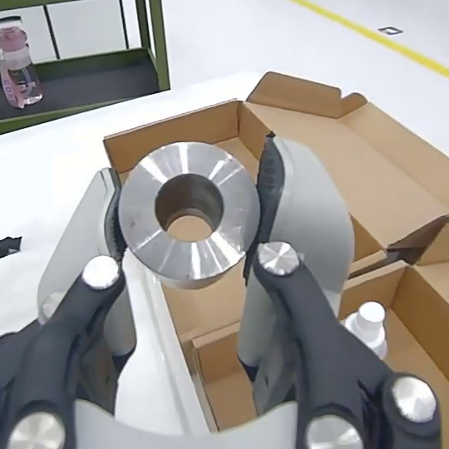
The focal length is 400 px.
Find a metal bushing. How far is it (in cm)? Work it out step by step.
Location: (196, 179)
Edge pixels: (139, 161), (239, 261)
Apparent size = √((239 - 139)² + (261 - 161)²) = 141 px
True size ≈ 3.9 cm
Distance from the camera = focal length · true size / apparent size = 400 · 3.9 / 141 = 11.1 cm
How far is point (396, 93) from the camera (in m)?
1.84
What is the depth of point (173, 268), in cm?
10.4
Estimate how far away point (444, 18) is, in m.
2.47
